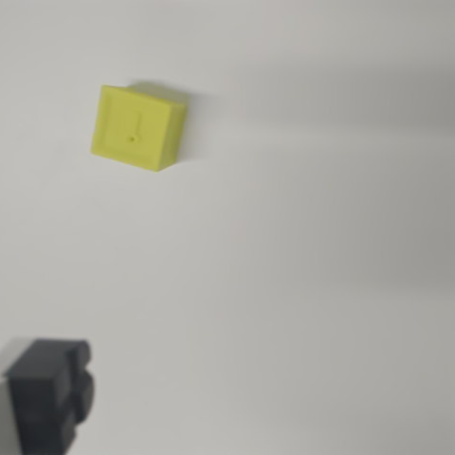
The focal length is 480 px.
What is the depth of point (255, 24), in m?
0.407
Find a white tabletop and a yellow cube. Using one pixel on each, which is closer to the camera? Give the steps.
White tabletop: pixel (353, 237), depth ≈ 44.9 cm
Yellow cube: pixel (136, 128), depth ≈ 37.9 cm
Depths: 37.9 < 44.9
Closer: yellow cube
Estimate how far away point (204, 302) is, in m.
0.464
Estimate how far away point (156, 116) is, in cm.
37.7
